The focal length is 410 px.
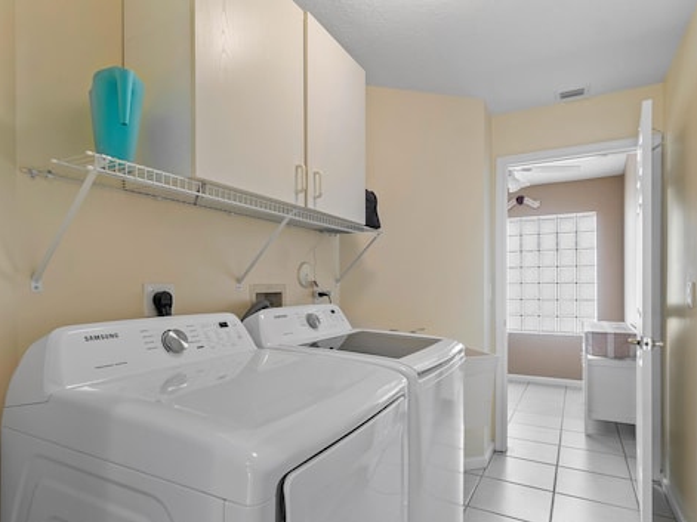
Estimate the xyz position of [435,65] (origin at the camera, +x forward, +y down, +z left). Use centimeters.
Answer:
(250, -115, -51)

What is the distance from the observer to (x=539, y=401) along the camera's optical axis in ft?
13.9

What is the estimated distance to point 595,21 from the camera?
6.84 feet

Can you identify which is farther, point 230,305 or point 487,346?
point 487,346

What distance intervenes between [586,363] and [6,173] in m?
3.85

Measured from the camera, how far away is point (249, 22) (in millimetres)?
1367

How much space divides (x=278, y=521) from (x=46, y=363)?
649mm

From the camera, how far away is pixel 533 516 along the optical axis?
2.13 metres

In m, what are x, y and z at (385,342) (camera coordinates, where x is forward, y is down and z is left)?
(1.76, 0.35, -0.16)

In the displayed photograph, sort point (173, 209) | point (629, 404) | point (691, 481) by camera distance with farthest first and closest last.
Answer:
point (629, 404) → point (691, 481) → point (173, 209)

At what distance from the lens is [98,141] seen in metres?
1.03

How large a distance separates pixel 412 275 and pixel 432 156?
827 millimetres

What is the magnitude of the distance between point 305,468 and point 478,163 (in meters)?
2.62

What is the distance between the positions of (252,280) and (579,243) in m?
4.60

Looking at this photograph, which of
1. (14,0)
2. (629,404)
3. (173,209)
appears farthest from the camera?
(629,404)

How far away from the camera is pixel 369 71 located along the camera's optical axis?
2.59 m

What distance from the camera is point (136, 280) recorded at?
4.34 feet

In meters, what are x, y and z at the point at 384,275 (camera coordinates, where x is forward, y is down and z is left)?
(2.73, 0.10, -0.23)

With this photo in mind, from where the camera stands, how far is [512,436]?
3.26 metres

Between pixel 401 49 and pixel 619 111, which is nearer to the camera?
pixel 401 49

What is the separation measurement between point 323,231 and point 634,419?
9.13 ft

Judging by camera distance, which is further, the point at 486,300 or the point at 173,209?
the point at 486,300

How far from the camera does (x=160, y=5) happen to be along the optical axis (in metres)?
1.25
